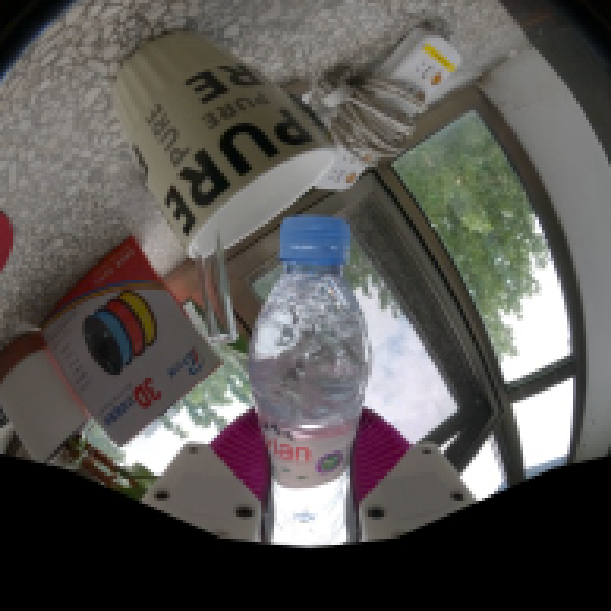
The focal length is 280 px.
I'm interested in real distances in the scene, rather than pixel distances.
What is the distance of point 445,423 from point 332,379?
0.978 m

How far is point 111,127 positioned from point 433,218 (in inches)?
34.84

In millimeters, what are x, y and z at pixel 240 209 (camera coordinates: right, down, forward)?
(-35, -52, 140)

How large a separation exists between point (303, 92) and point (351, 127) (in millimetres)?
99

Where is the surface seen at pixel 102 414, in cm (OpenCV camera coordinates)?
(-26.9, 14.6, 26.5)

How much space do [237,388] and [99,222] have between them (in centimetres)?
55.7

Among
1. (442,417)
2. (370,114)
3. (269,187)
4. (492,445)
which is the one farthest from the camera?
(492,445)

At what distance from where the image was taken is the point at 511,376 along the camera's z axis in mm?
895

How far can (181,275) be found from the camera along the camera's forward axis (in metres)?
0.611

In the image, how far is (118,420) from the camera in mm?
273

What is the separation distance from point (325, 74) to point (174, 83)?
24.1 cm

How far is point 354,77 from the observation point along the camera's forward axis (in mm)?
261

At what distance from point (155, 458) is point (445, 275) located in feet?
3.305

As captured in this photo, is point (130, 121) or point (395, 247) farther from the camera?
point (395, 247)

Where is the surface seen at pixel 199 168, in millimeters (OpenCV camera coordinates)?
(-39, -50, 86)

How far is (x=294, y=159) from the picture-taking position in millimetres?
90

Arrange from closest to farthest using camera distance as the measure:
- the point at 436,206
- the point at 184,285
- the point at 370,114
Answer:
the point at 370,114
the point at 184,285
the point at 436,206

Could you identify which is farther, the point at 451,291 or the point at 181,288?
the point at 451,291

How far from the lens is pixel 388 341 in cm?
76.5

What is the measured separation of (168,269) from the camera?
56.7 centimetres

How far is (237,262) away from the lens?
0.586 m

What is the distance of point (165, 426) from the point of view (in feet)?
2.012

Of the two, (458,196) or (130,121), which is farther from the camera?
(458,196)
